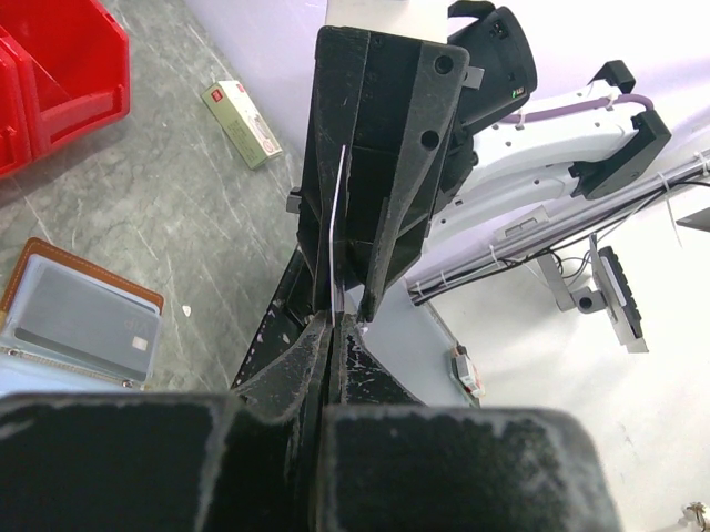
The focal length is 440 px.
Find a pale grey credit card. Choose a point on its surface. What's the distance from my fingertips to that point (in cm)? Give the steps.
Where the fingertips would meet: pixel (357, 323), depth ≈ 14.9 cm
Pale grey credit card: pixel (107, 333), depth ≈ 29.4 cm
Forward = object depth - fingertip depth = 29.4 - 14.9 = 14.5 cm
Right of the fingertips ≈ -17.0 cm
Down from the fingertips ≈ 2.5 cm
Distance = sqrt(forward^2 + right^2 + down^2) = sqrt(14.5^2 + (-17.0)^2 + 2.5^2) = 22.5 cm
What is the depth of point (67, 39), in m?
0.346
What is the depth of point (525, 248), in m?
0.822
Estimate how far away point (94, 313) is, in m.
0.293
